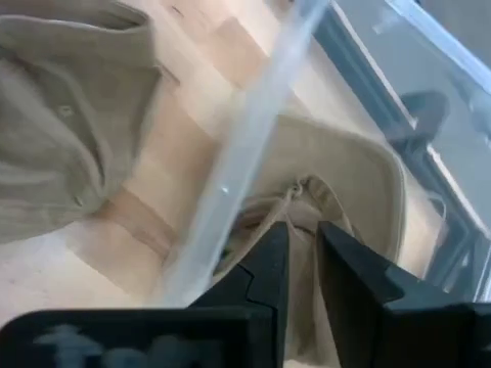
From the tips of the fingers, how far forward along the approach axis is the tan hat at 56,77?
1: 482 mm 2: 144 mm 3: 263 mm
2
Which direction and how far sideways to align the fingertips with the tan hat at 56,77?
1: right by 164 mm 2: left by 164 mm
2
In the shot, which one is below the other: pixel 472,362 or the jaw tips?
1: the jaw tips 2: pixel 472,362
2
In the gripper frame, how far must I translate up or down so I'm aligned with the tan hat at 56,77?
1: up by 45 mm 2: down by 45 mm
1
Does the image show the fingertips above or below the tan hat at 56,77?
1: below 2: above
1
